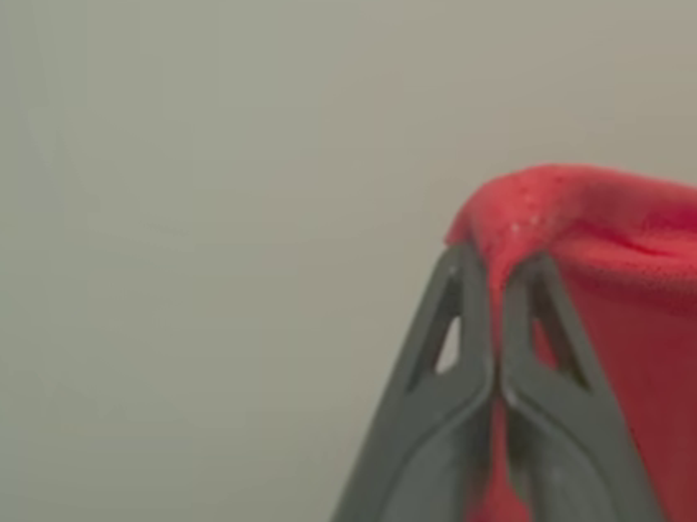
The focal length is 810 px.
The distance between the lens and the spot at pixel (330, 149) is three hundred ninety millimetres.
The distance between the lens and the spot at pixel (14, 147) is three hundred eighty-one millimetres.
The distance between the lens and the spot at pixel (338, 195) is three hundred ninety-nine millimetres.
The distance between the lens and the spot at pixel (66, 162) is three hundred eighty-five millimetres.
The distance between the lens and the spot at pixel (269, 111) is three hundred eighty-two millimetres.
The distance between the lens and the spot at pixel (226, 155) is three hundred eighty-eight millimetres.
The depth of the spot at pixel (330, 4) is three hundred sixty-six millimetres.
